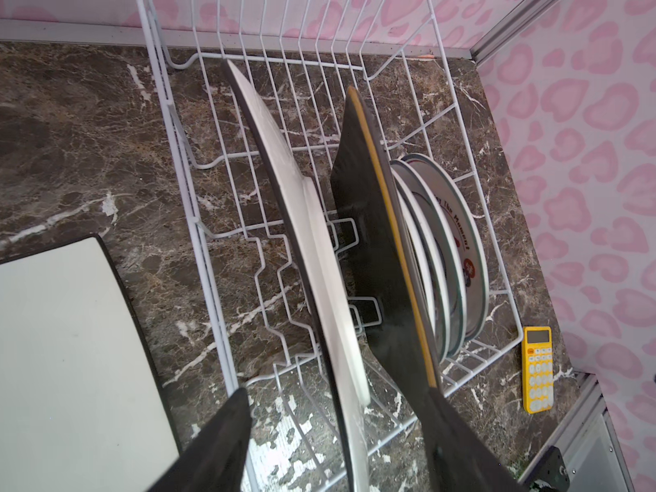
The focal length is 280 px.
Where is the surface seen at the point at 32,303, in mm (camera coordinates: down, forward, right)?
(44, 231, -242)

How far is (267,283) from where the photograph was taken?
1.066 feet

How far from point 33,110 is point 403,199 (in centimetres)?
34.1

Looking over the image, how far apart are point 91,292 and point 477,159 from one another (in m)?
0.610

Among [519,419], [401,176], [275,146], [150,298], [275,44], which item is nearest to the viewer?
[275,146]

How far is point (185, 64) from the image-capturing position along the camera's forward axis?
32.0cm

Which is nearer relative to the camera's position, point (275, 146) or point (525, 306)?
point (275, 146)

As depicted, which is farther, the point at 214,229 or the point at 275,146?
the point at 214,229

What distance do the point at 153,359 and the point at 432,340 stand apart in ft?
0.861

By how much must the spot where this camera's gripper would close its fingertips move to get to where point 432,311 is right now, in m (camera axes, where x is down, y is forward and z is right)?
(-0.009, 0.093, 0.070)

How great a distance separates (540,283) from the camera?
1.863ft

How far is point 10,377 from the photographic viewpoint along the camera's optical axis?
221 millimetres

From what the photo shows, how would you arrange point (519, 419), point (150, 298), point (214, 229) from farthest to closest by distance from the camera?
point (519, 419) > point (214, 229) > point (150, 298)

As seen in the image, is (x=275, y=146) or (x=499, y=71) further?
(x=499, y=71)

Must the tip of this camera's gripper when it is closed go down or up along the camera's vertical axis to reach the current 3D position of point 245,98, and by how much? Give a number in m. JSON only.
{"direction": "up", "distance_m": 0.107}

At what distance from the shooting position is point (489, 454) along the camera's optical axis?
65mm

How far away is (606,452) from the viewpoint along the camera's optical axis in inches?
22.60

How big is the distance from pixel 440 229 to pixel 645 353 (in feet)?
2.195

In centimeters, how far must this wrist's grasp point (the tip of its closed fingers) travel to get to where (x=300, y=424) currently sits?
26.5

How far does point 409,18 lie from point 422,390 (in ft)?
1.764

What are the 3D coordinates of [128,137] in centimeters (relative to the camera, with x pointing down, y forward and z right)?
(-10.4, 28.7, -20.4)

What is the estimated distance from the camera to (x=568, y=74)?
51.7cm

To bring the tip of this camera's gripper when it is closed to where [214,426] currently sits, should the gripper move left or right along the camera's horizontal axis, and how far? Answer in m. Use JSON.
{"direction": "left", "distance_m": 0.032}

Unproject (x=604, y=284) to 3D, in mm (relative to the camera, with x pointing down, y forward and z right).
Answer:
(74, 558, 574)

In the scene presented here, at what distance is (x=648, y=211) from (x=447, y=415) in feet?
2.232

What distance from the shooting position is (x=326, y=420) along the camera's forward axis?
0.322 metres

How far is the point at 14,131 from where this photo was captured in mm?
251
